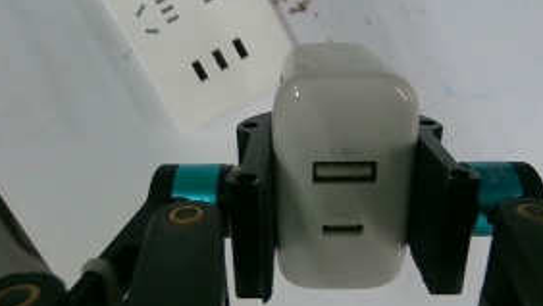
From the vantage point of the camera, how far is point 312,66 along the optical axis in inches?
3.77

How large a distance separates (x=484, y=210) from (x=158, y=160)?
23.8 cm

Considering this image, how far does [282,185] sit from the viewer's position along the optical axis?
9.6 cm

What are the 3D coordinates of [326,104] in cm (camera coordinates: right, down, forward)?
(1.2, -1.0, 8.9)

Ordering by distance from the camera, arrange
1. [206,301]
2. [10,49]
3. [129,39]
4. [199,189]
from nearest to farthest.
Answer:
1. [206,301]
2. [199,189]
3. [129,39]
4. [10,49]

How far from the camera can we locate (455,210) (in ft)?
0.265

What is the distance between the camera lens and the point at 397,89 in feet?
0.289

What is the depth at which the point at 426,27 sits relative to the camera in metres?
0.285

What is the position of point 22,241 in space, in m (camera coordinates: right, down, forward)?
(-0.172, 0.061, 0.298)

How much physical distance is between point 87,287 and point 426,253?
0.066 metres

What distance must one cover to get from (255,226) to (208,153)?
0.211m

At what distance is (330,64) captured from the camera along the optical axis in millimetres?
96

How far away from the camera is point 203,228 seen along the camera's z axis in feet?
0.234

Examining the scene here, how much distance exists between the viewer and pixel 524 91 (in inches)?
11.56

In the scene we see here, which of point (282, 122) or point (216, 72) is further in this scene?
point (216, 72)

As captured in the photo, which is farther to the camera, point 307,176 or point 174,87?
point 174,87

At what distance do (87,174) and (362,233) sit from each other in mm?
240

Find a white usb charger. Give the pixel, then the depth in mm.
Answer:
(345, 178), 94 mm
